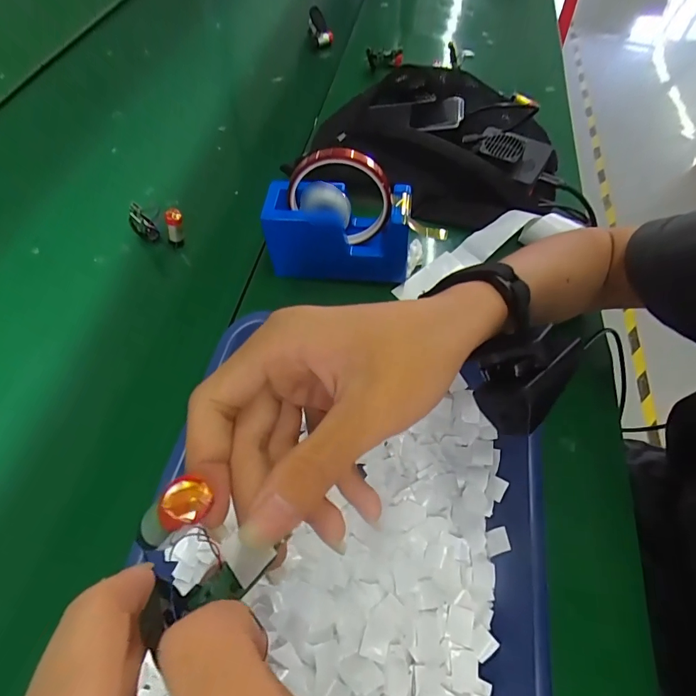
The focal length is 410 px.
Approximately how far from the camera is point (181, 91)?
0.644 m

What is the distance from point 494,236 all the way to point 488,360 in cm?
24.3

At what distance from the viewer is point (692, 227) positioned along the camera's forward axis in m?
0.260

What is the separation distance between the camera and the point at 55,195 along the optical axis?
45.0 cm

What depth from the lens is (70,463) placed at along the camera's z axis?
42.1cm

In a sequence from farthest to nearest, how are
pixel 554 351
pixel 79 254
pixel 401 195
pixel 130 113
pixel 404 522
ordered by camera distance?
1. pixel 130 113
2. pixel 79 254
3. pixel 401 195
4. pixel 404 522
5. pixel 554 351

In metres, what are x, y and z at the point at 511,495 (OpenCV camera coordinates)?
(0.114, 0.103, 0.286)

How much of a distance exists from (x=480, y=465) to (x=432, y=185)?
295 millimetres

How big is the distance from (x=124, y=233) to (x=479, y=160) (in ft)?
1.251

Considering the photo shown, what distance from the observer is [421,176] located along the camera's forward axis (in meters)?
0.443

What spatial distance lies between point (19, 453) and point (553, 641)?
0.480 m

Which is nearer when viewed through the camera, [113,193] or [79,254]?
[79,254]

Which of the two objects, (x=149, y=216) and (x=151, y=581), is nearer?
(x=151, y=581)

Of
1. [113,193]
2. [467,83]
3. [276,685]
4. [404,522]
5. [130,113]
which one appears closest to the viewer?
[276,685]

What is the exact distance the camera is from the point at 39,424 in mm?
409

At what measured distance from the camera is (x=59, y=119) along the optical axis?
1.821 ft

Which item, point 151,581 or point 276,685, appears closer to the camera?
point 276,685

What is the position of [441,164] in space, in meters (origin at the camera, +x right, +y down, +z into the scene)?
(0.099, -0.196, 0.437)

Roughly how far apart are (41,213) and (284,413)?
1.386ft

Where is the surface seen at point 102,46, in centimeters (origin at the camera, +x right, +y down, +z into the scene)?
(-35.7, -43.9, 59.6)

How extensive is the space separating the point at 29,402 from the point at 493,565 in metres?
0.441

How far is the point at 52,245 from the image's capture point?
1.377ft

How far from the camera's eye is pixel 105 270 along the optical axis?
1.384 ft
